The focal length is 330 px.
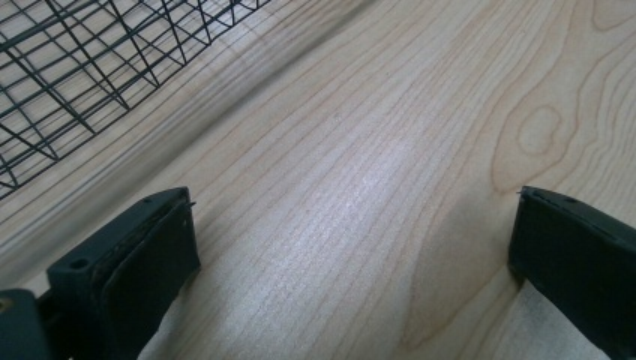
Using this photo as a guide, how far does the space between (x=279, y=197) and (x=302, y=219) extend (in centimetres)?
1.1

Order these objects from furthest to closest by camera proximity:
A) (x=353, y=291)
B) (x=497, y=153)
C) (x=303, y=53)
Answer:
1. (x=303, y=53)
2. (x=497, y=153)
3. (x=353, y=291)

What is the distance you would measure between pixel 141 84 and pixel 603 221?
0.491 ft

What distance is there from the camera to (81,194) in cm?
10.7

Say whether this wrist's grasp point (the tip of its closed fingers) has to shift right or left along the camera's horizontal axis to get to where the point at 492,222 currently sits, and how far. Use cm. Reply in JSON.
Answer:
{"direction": "right", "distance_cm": 4.6}

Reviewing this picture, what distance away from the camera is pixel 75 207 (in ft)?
0.34

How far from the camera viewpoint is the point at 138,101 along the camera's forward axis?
4.91 inches

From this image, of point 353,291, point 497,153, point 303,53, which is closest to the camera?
point 353,291

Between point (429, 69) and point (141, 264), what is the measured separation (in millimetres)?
123

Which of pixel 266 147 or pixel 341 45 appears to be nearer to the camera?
pixel 266 147

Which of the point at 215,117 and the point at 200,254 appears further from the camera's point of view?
the point at 215,117

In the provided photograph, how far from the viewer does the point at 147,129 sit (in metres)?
0.12

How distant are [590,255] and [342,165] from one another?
7.0 centimetres

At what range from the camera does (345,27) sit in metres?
0.14

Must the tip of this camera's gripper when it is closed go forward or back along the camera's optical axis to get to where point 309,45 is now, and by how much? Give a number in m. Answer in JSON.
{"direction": "forward", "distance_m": 0.025}

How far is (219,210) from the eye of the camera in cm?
10.5

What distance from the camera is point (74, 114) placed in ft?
0.37

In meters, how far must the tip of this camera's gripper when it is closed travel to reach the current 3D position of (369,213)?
0.01

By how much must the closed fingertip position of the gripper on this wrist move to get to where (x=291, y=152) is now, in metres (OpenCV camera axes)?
(-0.019, -0.017, 0.002)

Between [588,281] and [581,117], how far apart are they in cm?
8.3

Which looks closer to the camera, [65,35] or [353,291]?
[353,291]

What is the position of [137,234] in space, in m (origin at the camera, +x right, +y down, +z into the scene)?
(-0.035, 0.011, 0.063)

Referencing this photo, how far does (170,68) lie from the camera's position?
132mm

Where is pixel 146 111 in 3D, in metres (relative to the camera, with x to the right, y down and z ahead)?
(-0.065, -0.026, 0.122)

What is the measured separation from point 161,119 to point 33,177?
46 millimetres

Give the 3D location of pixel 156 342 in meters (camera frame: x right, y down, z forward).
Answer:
(-0.044, 0.044, 0.087)

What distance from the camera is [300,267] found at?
3.79 inches
